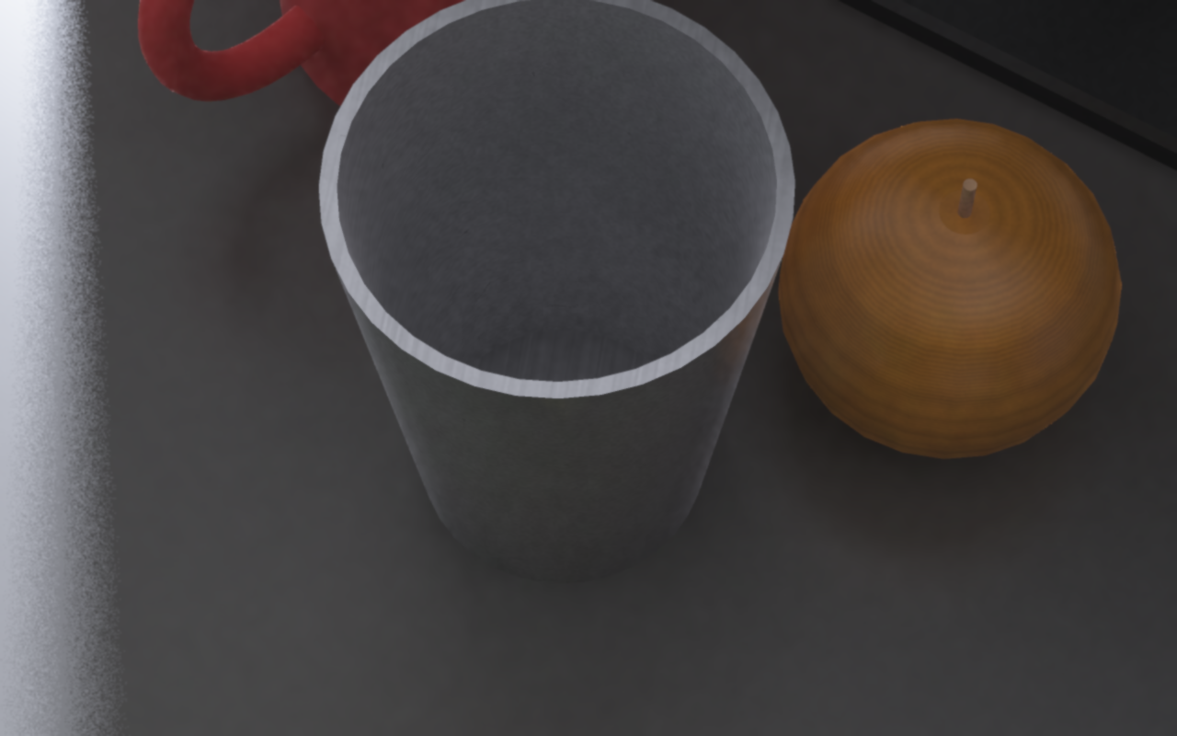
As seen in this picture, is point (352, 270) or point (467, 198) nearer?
point (352, 270)

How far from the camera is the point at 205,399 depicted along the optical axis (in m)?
0.646

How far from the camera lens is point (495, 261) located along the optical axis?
623 millimetres

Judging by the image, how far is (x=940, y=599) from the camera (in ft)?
2.056

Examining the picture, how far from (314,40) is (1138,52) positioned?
0.169m

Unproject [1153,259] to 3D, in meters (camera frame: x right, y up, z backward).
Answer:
(0.115, 0.022, -0.660)

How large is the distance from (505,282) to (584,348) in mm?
26

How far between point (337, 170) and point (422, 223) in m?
0.051

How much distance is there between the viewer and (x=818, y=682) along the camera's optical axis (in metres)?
0.619

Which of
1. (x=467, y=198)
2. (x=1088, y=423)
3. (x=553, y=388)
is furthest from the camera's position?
(x=1088, y=423)

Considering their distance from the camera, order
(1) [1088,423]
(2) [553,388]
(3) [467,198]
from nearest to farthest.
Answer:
(2) [553,388] → (3) [467,198] → (1) [1088,423]

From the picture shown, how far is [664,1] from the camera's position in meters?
0.687

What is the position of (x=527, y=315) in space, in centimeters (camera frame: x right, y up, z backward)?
(-1.2, 1.0, -64.2)

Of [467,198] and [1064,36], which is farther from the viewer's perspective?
[1064,36]

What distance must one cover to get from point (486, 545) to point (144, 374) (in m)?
0.083

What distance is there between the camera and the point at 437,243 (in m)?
0.605

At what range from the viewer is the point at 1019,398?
1.971 ft

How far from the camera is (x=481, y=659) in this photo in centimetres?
62.1

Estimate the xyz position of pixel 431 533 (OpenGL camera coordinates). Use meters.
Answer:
(-0.031, -0.032, -0.633)

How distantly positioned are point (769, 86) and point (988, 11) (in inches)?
1.88

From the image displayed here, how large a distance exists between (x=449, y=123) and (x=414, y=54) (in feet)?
0.080

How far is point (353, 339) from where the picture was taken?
652 millimetres

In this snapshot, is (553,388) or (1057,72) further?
(1057,72)
